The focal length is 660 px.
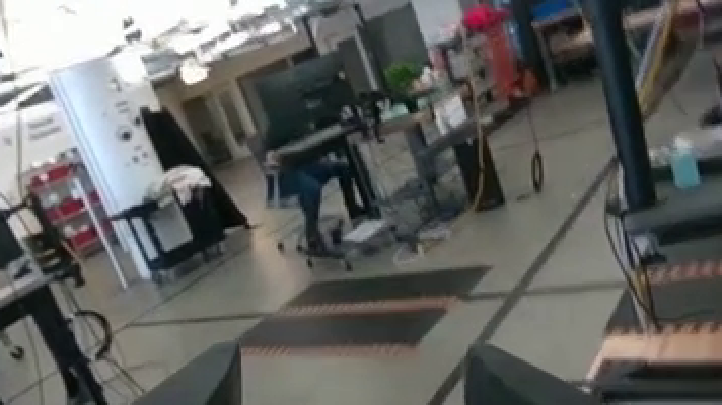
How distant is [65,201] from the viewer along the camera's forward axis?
17.162 ft

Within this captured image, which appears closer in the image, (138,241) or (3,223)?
(3,223)

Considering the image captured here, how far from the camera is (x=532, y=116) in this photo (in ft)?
19.46

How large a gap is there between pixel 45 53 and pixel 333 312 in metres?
3.12

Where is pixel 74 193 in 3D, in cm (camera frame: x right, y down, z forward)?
(-237.5, -7.8, 525.1)

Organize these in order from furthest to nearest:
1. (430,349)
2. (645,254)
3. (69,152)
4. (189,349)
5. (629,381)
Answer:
(69,152) > (189,349) > (430,349) > (645,254) > (629,381)

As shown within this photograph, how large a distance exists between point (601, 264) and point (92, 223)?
402.6cm

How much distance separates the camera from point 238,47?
5.53 meters

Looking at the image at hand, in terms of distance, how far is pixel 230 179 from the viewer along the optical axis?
5.89 metres

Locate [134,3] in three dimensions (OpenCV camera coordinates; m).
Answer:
(-1.831, -1.607, 5.285)

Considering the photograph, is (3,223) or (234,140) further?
(234,140)

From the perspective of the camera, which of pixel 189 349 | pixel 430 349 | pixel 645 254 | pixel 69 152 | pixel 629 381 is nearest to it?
pixel 629 381

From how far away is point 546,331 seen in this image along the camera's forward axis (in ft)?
9.32

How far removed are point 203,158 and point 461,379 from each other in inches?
145.57

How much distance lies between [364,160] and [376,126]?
28.7cm

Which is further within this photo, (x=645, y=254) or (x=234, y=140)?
(x=234, y=140)

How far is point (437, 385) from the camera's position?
272.7 cm

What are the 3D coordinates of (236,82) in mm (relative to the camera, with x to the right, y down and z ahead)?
(-1071, -1018, 5619)

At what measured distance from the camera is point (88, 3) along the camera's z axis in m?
5.12

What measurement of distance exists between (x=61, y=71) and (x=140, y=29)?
2.380 feet

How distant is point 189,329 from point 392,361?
1964 mm

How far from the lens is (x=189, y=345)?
4.15 metres

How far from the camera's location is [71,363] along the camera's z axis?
10.734ft
